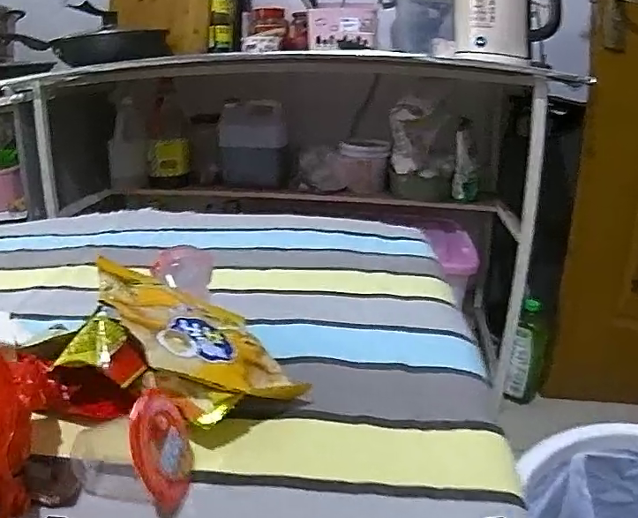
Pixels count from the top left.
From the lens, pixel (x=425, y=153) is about 124 cm away.
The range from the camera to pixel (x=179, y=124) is 132 cm.
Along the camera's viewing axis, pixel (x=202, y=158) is 136 cm out.
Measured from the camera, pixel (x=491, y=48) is 89 cm away.
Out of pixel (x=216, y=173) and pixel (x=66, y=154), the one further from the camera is pixel (x=216, y=173).
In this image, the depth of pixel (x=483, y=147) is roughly 132 cm.
